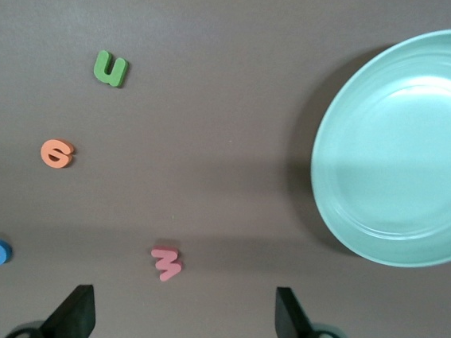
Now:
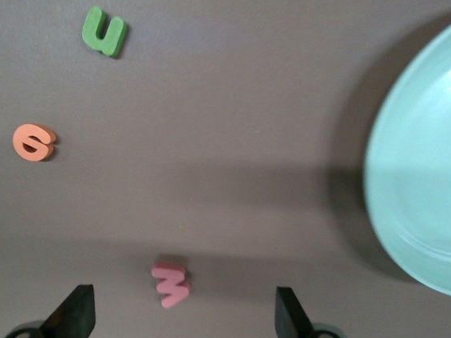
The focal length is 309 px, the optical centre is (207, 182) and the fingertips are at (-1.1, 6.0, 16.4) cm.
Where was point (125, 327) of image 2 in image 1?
[130, 298]
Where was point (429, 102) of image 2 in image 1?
[360, 116]
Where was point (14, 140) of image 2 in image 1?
[42, 152]
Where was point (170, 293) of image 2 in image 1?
[166, 269]
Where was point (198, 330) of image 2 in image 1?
[189, 298]
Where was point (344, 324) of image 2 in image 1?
[305, 290]
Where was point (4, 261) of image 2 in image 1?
[33, 247]
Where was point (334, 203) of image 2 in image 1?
[291, 193]
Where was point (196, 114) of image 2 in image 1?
[183, 128]
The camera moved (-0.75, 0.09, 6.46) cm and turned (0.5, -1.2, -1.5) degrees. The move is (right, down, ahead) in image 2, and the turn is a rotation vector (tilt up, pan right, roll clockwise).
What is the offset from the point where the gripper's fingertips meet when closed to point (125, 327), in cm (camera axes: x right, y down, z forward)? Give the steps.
Same point in image 1: (130, 298)
Lens distortion: small
Without the rotation = (130, 298) rotated by (-0.5, 1.2, 1.5) degrees = (134, 299)
Shift in y = 299 - 327 = -28 px
Pixels from centre = 299 - 182 = 117 px
Depth = (focal length * move down - pixels from centre * move ahead) / shift = (309 * 0.09 - 117 * 6.46) / (-28) = (27.81 - 755.82) / (-28) = -728.01 / (-28) = 26.0 cm
Right of the camera = (x - centre x) * depth / focal length = (125 - 207) * 26.0 / 309 = -6.9 cm
Down from the camera = (y - centre y) * depth / focal length = (327 - 182) * 26.0 / 309 = 12.2 cm
From the fingertips = (right, down, depth) - fingertips = (-6.9, 12.2, 26.0) - (-1.1, 6.0, 16.4) = (-5.8, 6.2, 9.6) cm
Between the fingers? no
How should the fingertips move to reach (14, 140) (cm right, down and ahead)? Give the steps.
Same point in image 1: (42, 152)
Lens distortion: small
Without the rotation = (42, 152) rotated by (-0.5, 1.2, 1.5) degrees = (51, 151)
Shift in x = 51 - 14 = 37 px
Pixels from centre = 51 - 207 = -156 px
Depth = (focal length * move right - pixels from centre * move ahead) / shift = (309 * (-0.75) - (-156) * 6.46) / 37 = (-231.75 - (-1007.76)) / 37 = 776.01 / 37 = 21.0 cm
Right of the camera ≈ -13.3 cm
Down from the camera ≈ -2.9 cm
From the fingertips = (right, down, depth) - fingertips = (-13.3, -2.9, 21.0) - (-1.1, 6.0, 16.4) = (-12.2, -8.9, 4.6) cm
Between the fingers? no
